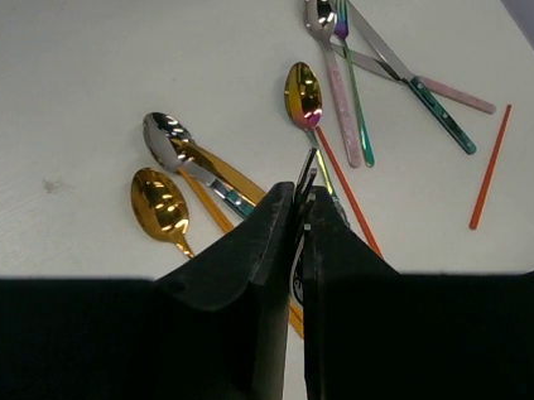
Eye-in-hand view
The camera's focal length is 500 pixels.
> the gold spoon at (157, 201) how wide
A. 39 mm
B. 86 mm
A. 39 mm
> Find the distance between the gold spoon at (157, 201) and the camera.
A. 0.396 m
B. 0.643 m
A. 0.396 m
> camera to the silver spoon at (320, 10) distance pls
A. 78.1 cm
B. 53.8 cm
B. 53.8 cm
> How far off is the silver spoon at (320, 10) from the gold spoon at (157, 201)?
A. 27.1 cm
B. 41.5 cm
A. 27.1 cm
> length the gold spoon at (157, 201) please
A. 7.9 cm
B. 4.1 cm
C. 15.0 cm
A. 7.9 cm
